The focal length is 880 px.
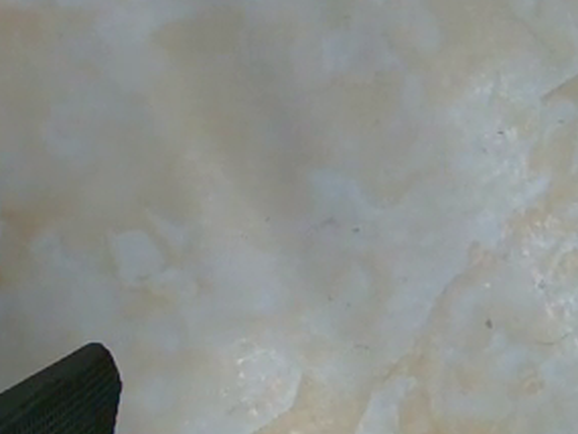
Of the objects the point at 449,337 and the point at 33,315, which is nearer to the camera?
the point at 33,315

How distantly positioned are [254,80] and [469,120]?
0.238ft

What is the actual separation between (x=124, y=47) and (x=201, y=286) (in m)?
0.076

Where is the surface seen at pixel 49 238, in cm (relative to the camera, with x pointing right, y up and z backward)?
(-7.1, -0.7, -26.9)

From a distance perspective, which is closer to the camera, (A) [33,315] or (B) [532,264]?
(A) [33,315]

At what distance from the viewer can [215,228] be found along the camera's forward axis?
0.910ft

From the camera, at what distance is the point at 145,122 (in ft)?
0.892

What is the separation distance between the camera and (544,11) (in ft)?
0.961

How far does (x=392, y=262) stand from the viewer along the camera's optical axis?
0.944 ft

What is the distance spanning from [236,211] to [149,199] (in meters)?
0.027

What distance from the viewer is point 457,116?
0.289m

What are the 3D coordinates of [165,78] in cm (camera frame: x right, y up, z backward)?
(-3.7, 4.2, -27.2)

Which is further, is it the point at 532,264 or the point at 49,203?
the point at 532,264

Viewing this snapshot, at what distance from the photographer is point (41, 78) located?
0.873 feet

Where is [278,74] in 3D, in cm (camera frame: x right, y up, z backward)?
(-0.3, 4.5, -27.8)

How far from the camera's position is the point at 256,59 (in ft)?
0.908

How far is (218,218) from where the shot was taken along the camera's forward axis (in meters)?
0.277

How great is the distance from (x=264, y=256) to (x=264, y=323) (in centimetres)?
2.1

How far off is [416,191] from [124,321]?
10.2 cm

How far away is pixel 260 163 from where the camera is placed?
27.9 centimetres

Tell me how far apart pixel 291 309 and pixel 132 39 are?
0.315 ft
